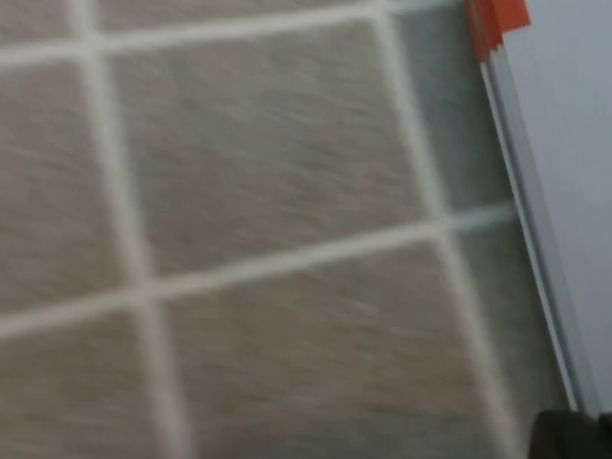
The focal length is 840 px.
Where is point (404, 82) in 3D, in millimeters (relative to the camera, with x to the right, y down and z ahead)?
(19, -28, 165)

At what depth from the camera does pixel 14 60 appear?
142 mm

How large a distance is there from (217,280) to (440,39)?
0.069 meters

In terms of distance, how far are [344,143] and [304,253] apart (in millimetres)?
23

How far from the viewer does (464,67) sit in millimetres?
170

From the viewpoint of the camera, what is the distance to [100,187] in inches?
5.51

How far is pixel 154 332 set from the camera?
5.32 inches

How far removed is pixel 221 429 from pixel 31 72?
0.068 metres

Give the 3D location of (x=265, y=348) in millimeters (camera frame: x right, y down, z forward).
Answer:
(-7, 20, 140)

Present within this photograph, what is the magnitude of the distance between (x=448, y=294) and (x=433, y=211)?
0.016 m

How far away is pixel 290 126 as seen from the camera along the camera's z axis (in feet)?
0.506

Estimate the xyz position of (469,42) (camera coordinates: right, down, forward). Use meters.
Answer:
(0.033, -0.037, 0.173)

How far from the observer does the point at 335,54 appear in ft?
0.530

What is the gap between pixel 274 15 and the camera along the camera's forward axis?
160 millimetres

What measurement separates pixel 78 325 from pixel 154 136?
36 millimetres

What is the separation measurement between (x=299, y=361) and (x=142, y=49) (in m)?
0.062

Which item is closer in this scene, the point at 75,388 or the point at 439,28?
the point at 75,388

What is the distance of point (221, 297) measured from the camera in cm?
14.0

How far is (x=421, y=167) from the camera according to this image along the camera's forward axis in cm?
16.0
